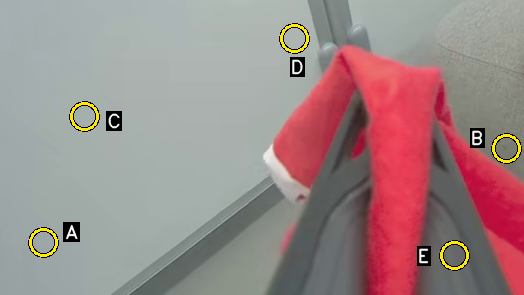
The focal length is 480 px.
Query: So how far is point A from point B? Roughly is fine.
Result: 52 centimeters
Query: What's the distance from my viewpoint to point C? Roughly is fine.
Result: 59 centimeters
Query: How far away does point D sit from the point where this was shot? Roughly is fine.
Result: 71 centimeters
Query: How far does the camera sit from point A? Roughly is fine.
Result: 62 centimeters
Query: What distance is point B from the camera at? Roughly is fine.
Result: 44 centimeters
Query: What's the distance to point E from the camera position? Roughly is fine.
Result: 7 centimeters
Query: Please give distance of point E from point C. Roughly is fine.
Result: 57 centimeters
